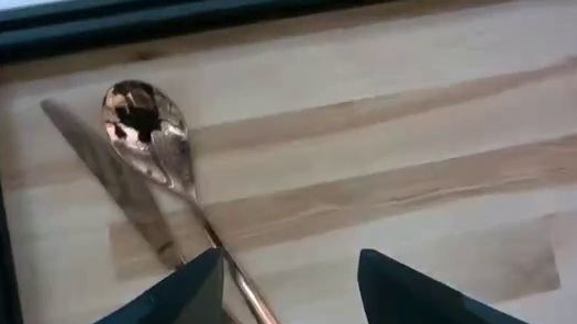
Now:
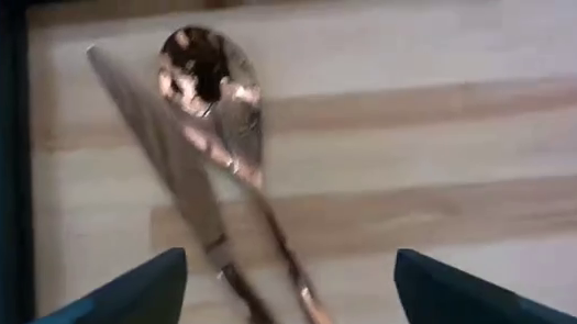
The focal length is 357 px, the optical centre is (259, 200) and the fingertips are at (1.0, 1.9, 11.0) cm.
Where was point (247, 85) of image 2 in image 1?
[174, 122]
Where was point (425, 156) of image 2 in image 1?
[322, 159]
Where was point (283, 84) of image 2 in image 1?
[202, 114]
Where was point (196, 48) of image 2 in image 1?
[132, 98]
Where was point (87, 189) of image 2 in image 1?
[55, 217]
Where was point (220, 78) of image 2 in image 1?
[154, 120]
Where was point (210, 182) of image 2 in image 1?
[156, 200]
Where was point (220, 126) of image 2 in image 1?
[156, 155]
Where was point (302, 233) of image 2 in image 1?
[231, 230]
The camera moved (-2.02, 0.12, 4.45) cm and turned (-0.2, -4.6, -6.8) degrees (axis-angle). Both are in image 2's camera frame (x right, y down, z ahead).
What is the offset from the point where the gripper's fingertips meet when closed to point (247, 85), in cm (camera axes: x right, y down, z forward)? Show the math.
In image 1: (174, 122)
Lens distortion: small
With the camera's turn undone = (174, 122) rotated by (0.2, 4.6, 6.8) degrees = (213, 114)
Disparity in x = 213 - 247 = -34 px
Pixels from centre = 213 - 259 = -46 px
Depth = (focal length · move right - pixels from centre · move ahead) / disparity = (357 · (-2.02) - (-46) · 4.45) / (-34) = (-721.14 - (-204.7)) / (-34) = -516.44 / (-34) = 15.2 cm
Right of the camera = (x - centre x) · depth / focal length = (247 - 259) · 15.2 / 357 = -0.5 cm
Down from the camera = (y - centre y) · depth / focal length = (85 - 200) · 15.2 / 357 = -4.9 cm
Offset = (right, down, depth) - fingertips = (-0.5, -4.9, 15.2) - (1.0, 1.9, 11.0) = (-1.5, -6.8, 4.2) cm
Between the fingers? no
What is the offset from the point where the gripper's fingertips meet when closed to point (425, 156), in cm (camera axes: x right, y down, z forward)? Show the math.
In image 1: (322, 159)
Lens distortion: small
With the camera's turn undone = (322, 159) rotated by (0.2, 4.6, 6.8) degrees = (357, 167)
Disparity in x = 357 - 425 = -68 px
Pixels from centre = 357 - 259 = 98 px
Depth = (focal length · move right - pixels from centre · move ahead) / disparity = (357 · (-2.02) - 98 · 4.45) / (-68) = (-721.14 - 436.1) / (-68) = -1157.24 / (-68) = 17.0 cm
Right of the camera = (x - centre x) · depth / focal length = (425 - 259) · 17.0 / 357 = 7.9 cm
Down from the camera = (y - centre y) · depth / focal length = (156 - 200) · 17.0 / 357 = -2.1 cm
Offset = (right, down, depth) - fingertips = (7.9, -2.1, 17.0) - (1.0, 1.9, 11.0) = (6.9, -4.0, 6.0) cm
Between the fingers? no
